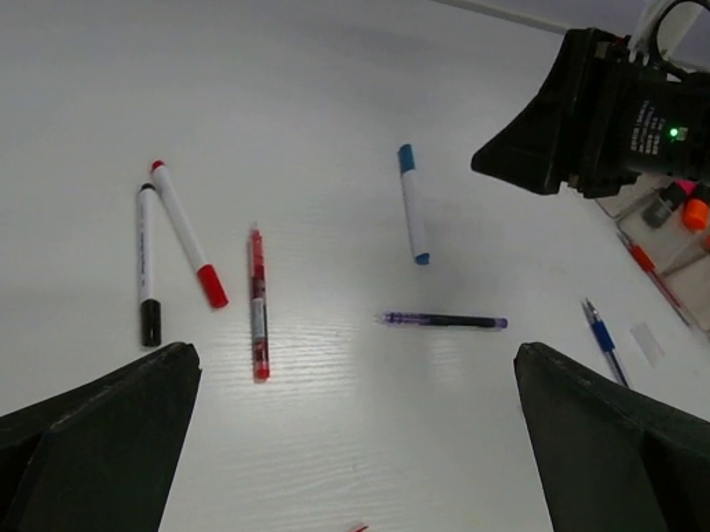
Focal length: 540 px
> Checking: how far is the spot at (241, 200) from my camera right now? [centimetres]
43.0 cm, roughly.
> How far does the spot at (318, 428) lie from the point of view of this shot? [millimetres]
372 mm from the camera.
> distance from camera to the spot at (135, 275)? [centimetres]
Maybe 37.5 cm.
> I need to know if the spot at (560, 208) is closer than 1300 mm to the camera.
yep
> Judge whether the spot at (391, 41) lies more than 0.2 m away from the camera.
yep
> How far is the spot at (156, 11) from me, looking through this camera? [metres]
The camera is 0.484 m from the spot at (156, 11).
